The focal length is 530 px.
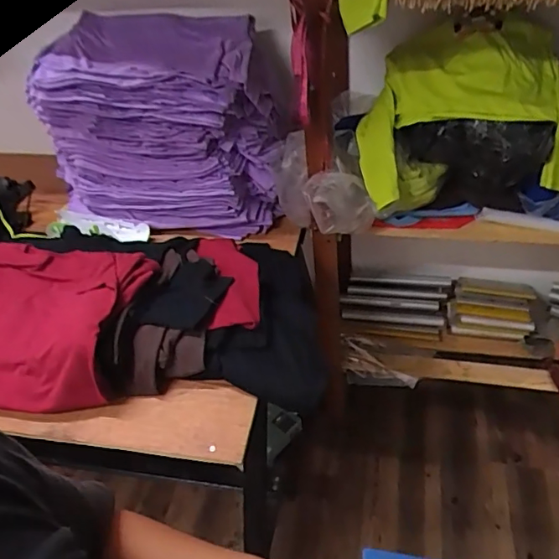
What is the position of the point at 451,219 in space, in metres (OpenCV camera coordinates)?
(0.395, -0.139, 1.214)

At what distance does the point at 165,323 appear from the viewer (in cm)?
93.2

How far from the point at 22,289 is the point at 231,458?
58.9 centimetres

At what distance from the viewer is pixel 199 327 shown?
3.064 feet

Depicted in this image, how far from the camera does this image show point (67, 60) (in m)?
1.11

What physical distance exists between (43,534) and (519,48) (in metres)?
1.23

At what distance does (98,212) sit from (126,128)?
0.929 ft

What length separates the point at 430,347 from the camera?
5.452ft

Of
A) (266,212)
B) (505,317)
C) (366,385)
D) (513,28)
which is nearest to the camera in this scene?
(513,28)

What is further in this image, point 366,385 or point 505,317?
point 366,385

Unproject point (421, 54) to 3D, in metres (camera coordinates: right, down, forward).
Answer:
(0.298, -0.470, 1.103)

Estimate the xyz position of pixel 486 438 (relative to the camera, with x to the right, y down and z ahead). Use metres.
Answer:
(0.639, 0.492, 1.630)

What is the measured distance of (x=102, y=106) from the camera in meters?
1.09

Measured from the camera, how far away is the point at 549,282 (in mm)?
1591

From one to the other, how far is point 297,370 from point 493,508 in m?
0.96

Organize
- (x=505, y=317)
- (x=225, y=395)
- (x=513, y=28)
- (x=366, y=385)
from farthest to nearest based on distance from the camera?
(x=366, y=385) > (x=505, y=317) > (x=513, y=28) > (x=225, y=395)

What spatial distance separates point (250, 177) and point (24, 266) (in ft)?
1.72

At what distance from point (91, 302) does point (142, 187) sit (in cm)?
40.0

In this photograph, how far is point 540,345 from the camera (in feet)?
5.24

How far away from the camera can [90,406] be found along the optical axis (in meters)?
0.91

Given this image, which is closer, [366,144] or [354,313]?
[366,144]

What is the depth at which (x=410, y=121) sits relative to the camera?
41.60 inches

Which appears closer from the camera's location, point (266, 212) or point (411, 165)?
point (411, 165)
